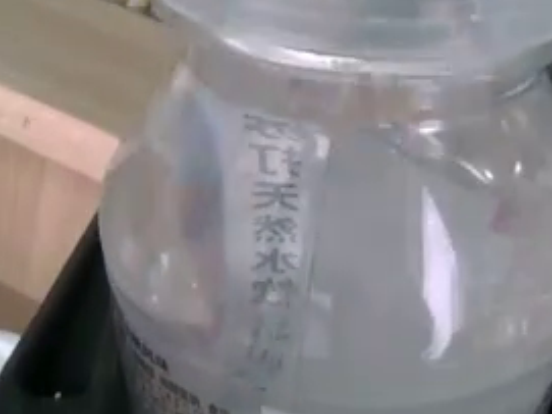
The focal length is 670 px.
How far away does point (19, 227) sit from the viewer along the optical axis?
51.7cm

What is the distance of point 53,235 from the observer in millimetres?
510

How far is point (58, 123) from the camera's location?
254mm

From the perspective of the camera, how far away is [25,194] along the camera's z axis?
50.2cm
